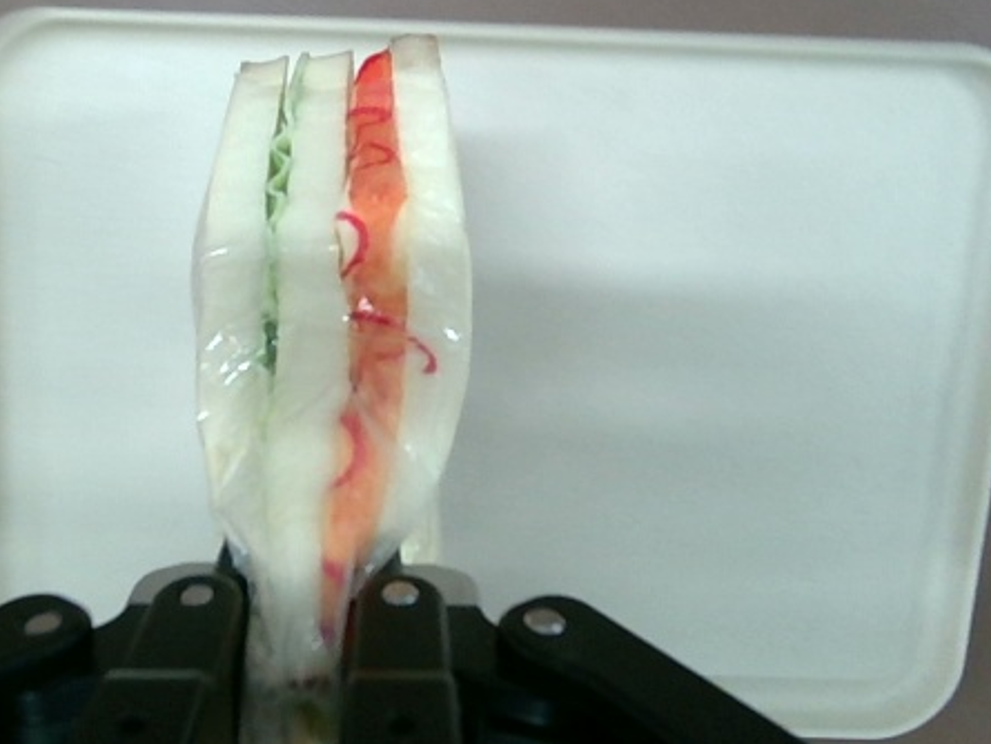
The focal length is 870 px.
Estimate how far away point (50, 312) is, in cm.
31.7
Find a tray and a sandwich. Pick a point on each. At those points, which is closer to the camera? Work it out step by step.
Tray: pixel (740, 375), depth ~ 32.1 cm
Sandwich: pixel (335, 350), depth ~ 14.6 cm
Comparison: 14.6 < 32.1
Closer: sandwich
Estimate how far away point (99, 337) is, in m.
0.318
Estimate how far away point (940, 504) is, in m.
0.329
